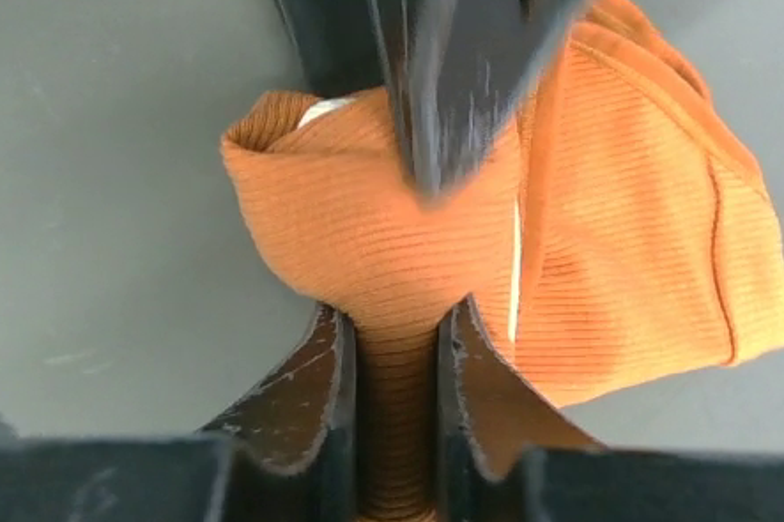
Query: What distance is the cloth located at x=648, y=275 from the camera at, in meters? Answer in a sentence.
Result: The cloth has a depth from the camera of 0.164 meters.
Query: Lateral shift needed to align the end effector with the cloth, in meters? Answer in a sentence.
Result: The side offset from the fingertips to the cloth works out to 0.057 meters to the right.
